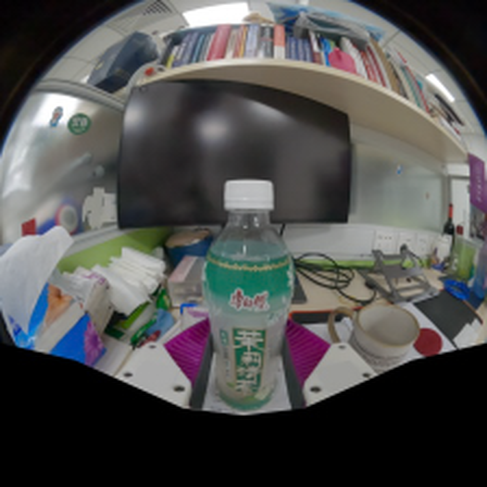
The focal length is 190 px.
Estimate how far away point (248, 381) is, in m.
0.117
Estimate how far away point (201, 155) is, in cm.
33.6
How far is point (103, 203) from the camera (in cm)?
28.6
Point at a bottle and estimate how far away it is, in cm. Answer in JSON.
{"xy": [248, 270], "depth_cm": 9.5}
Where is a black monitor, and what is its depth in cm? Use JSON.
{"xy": [181, 140], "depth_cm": 31.7}
